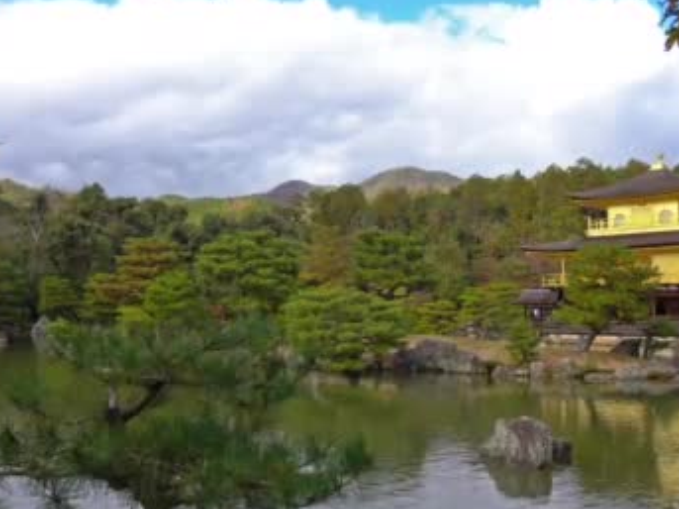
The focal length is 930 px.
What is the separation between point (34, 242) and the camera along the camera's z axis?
35.3 meters

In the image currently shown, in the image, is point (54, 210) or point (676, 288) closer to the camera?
point (676, 288)

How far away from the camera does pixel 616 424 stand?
13.4 metres

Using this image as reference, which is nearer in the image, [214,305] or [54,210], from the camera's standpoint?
[214,305]

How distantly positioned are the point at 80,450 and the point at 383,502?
5411 mm

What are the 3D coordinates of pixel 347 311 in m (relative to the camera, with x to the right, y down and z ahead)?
(0.17, 1.24, 20.16)

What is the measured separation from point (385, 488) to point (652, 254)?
2118cm

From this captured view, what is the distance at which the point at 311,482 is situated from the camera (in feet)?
12.1

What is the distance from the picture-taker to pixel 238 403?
415cm

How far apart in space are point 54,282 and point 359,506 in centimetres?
2546

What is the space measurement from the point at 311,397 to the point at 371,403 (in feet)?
4.16

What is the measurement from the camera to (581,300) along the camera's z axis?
68.3 feet

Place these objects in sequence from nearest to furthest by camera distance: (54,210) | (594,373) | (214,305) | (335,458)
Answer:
(335,458), (594,373), (214,305), (54,210)

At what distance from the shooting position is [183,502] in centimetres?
390

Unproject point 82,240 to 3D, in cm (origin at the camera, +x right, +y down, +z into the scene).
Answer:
(-962, -51, 3516)

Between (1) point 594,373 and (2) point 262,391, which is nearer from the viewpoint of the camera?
(2) point 262,391

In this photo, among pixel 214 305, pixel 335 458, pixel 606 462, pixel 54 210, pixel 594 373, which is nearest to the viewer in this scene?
pixel 335 458

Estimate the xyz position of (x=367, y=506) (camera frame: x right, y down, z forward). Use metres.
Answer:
(0.26, 2.34, 8.67)

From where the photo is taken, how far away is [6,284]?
1278 inches

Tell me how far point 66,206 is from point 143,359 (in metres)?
34.2

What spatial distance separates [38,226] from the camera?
37.7m

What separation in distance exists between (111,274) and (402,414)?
20.1 meters

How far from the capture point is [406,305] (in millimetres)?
25575
